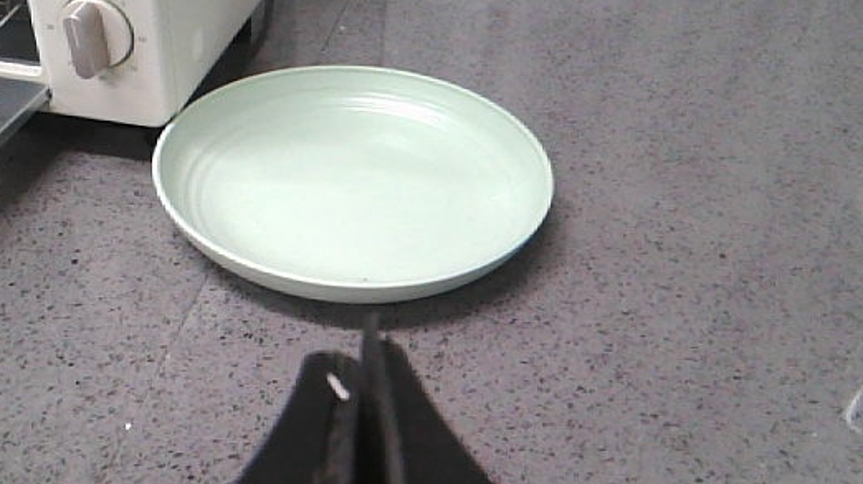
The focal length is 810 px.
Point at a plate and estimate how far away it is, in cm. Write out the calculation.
Position in the image: (351, 184)
Opposite edges: (156, 185), (551, 185)
Span in pixels = 551 - 156 = 395 px
Physical span ≈ 18.8 cm
Distance from the camera = focal length · physical span / span in pixels = 810 · 18.8 / 395 = 38.6 cm
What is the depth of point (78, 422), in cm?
30.1
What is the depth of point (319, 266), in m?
0.369
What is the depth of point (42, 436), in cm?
29.5
